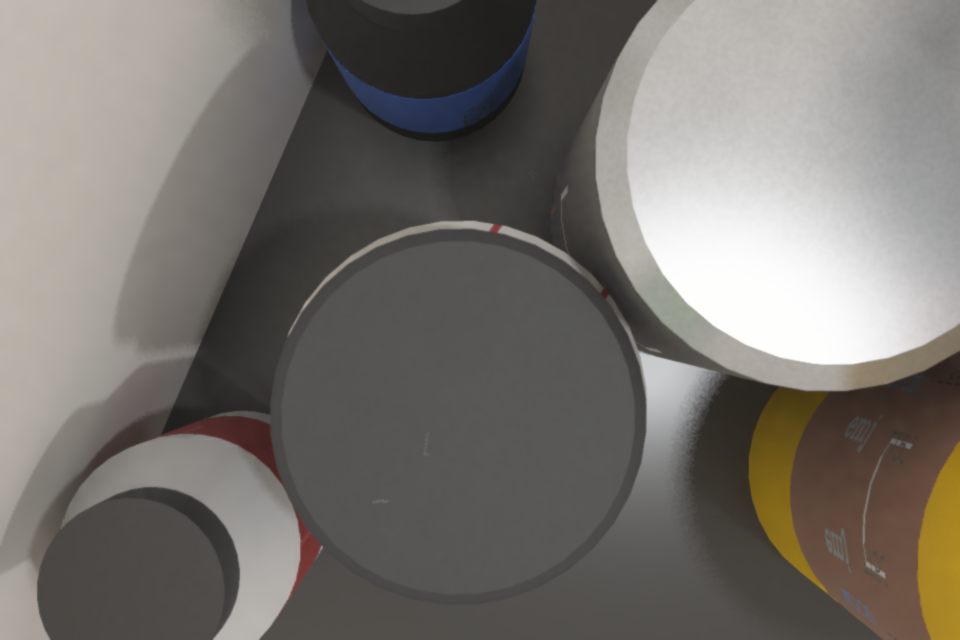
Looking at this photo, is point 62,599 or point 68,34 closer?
point 68,34

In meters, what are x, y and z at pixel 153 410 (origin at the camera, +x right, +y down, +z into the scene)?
(-0.072, 0.020, 0.279)

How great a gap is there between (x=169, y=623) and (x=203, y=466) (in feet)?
0.10

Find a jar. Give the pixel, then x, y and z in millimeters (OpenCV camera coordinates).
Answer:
[459,413], at (-3, 14, 186)

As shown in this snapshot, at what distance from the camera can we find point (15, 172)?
151 millimetres

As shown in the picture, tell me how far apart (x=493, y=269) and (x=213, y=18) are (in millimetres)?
62

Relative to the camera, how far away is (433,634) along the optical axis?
29.8 centimetres

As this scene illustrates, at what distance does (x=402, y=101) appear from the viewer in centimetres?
24.3

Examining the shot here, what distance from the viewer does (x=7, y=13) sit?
0.433ft

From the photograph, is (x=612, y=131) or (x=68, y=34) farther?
(x=612, y=131)

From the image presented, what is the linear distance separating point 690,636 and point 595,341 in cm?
13.6

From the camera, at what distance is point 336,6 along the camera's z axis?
0.714ft

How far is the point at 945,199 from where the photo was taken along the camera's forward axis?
175 millimetres

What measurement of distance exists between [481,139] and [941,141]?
0.455 feet

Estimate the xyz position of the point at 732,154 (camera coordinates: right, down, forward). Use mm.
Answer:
(35, -23, 175)

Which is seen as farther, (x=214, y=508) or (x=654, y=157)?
(x=214, y=508)

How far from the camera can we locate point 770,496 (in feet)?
0.91

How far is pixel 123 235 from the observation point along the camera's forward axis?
204 millimetres
